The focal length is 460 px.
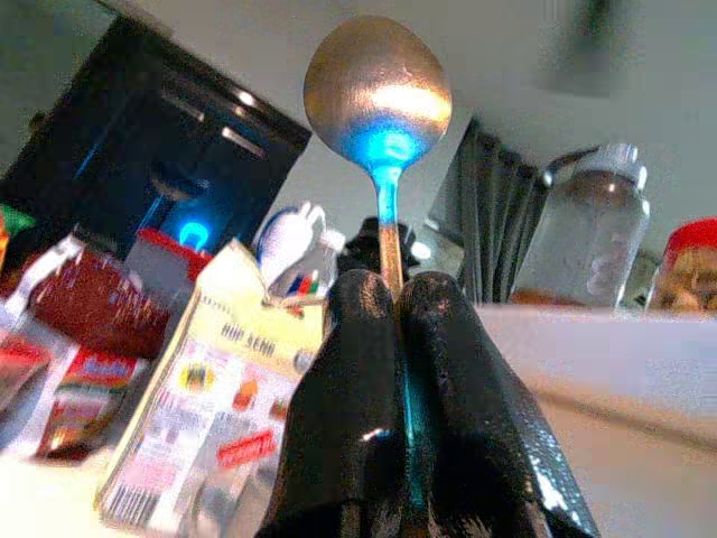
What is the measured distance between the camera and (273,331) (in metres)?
0.38

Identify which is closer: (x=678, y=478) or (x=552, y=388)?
(x=678, y=478)

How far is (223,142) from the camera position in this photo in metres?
0.63

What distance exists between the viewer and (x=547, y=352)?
227 mm

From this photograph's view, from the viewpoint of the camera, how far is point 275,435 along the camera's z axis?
1.191 ft

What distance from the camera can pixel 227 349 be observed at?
36.0 cm

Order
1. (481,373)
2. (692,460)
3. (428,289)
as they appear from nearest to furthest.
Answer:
1. (481,373)
2. (428,289)
3. (692,460)

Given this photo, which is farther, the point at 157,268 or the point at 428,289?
the point at 157,268

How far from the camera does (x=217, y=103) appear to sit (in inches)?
24.98

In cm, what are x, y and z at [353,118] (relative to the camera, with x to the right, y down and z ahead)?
(-0.1, -4.2, 13.2)

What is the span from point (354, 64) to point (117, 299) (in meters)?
0.38

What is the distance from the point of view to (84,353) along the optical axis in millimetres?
383

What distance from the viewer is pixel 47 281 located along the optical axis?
410 millimetres

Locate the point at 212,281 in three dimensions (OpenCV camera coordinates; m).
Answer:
(-0.126, 0.016, 0.391)

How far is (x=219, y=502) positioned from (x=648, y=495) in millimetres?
294

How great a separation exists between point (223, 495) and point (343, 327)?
33.7 centimetres

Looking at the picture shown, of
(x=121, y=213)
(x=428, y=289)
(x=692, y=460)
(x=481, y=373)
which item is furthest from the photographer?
(x=121, y=213)

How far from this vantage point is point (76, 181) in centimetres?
54.6

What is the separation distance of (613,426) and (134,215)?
1.818ft

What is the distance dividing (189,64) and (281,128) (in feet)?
0.49

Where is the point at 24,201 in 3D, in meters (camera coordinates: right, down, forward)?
(-0.385, -0.072, 0.520)

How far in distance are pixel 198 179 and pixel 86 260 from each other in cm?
21.0

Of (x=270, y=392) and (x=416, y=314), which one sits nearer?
(x=416, y=314)
